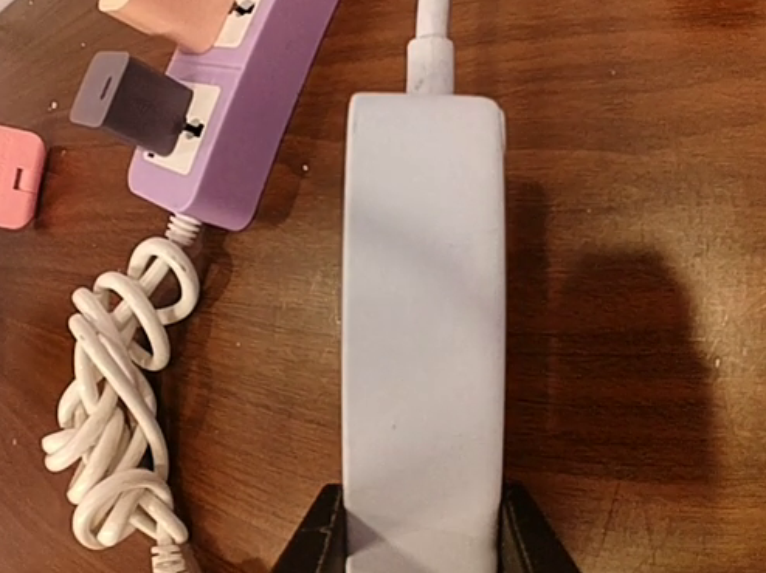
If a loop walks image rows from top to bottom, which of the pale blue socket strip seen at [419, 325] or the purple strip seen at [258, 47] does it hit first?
the purple strip

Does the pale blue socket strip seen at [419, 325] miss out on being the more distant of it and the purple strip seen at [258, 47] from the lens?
yes

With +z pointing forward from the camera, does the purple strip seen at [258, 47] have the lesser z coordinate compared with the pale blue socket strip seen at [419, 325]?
no

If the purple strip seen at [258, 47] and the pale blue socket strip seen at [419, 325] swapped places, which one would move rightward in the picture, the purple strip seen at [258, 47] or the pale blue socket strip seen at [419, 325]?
the purple strip

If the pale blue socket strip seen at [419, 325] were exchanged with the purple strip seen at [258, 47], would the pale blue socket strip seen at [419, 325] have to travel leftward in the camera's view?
yes

